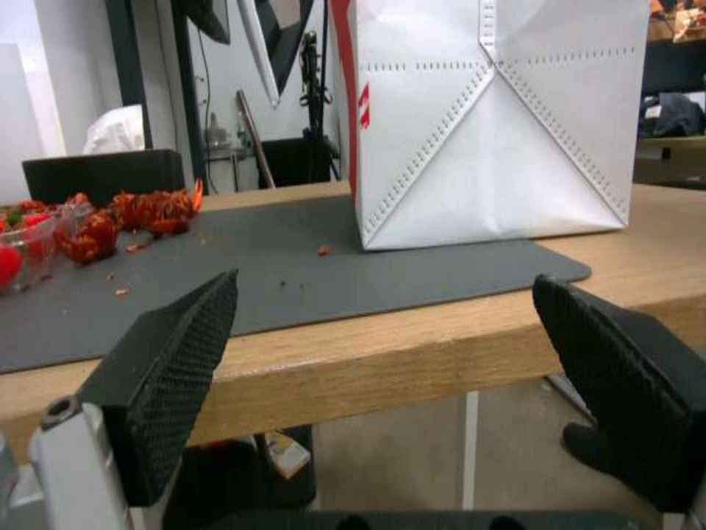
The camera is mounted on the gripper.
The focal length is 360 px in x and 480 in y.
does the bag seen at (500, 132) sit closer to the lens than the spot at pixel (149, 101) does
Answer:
Yes
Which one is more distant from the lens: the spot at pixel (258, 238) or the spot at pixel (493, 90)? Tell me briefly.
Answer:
It would be the spot at pixel (258, 238).
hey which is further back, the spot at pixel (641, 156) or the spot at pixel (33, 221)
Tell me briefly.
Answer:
That would be the spot at pixel (641, 156).
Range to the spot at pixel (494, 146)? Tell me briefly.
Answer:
Roughly 257 millimetres from the viewpoint.
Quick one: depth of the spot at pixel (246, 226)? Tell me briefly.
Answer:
Close to 409 millimetres.
